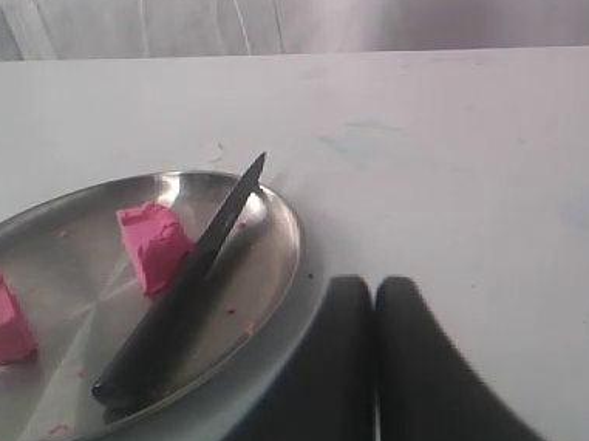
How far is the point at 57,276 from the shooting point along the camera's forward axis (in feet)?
1.774

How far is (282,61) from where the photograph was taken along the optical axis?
0.854 metres

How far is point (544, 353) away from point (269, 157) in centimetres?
32.0

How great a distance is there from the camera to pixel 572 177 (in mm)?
539

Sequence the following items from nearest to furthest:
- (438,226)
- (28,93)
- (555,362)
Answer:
(555,362), (438,226), (28,93)

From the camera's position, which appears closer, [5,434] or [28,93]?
[5,434]

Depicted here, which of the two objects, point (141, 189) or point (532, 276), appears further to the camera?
point (141, 189)

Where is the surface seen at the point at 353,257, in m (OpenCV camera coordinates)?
(0.039, 0.024, 0.505)

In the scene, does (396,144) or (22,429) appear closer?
(22,429)

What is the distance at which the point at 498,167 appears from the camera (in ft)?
1.864

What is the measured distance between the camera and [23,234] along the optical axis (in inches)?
23.12

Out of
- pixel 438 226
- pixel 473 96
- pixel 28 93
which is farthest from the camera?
pixel 28 93

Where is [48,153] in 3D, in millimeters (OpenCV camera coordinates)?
(-229, -64, 736)

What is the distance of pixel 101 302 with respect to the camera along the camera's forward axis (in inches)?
19.91

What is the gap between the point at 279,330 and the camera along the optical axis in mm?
456

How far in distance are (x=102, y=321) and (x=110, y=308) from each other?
0.038 feet

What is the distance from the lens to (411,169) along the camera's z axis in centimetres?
59.2

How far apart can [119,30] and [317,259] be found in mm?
611

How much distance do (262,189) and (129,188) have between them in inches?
4.35

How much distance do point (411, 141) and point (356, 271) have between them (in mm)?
179

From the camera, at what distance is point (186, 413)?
41.6 cm

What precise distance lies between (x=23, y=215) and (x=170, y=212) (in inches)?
5.28

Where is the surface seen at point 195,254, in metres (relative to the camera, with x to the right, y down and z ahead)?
(-0.064, 0.021, 0.507)
